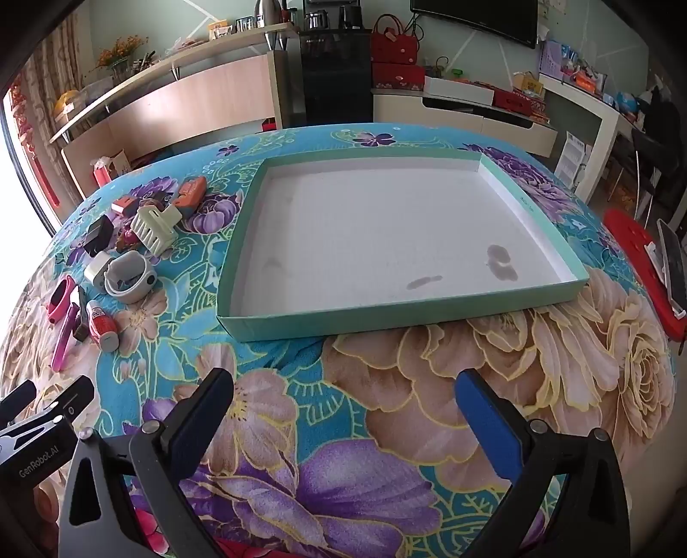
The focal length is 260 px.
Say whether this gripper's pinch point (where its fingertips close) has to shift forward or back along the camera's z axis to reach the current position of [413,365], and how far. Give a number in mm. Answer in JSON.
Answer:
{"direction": "forward", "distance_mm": 24}

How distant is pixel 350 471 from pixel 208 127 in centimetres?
167.7

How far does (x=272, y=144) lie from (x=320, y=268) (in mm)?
296

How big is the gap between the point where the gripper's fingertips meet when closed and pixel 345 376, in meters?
0.025

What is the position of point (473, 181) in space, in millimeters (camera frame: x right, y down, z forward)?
(169, -147, 287)

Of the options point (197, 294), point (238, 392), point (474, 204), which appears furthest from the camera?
point (474, 204)

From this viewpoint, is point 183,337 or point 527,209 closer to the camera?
point 183,337

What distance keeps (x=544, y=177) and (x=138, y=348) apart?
22.84 inches

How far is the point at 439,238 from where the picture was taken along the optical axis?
0.721ft

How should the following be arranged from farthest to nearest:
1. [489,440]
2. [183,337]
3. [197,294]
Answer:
1. [197,294]
2. [183,337]
3. [489,440]

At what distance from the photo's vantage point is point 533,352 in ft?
0.486

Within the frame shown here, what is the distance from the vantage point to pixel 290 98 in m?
1.135

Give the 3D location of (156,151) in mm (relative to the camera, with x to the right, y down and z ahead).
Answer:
(-1207, -933, 1203)

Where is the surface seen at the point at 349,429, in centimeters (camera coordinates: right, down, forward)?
(0.4, 7.4, 13.1)

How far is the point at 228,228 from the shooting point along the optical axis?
249 mm

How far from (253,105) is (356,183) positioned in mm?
1326

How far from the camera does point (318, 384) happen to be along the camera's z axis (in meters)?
0.149

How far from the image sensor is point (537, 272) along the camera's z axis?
0.192m

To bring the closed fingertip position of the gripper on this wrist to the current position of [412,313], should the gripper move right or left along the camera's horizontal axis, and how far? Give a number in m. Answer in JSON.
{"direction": "right", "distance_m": 0.041}

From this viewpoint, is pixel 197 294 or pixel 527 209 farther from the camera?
pixel 527 209

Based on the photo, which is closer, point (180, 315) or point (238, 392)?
point (238, 392)

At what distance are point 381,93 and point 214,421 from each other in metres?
1.439

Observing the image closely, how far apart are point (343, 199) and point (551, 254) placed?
0.221m

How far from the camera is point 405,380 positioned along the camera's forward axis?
0.148m

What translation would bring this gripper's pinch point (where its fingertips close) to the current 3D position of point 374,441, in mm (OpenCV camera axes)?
(16, 43, -2)

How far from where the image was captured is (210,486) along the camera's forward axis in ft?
0.354

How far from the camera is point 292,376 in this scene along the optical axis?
0.152 m
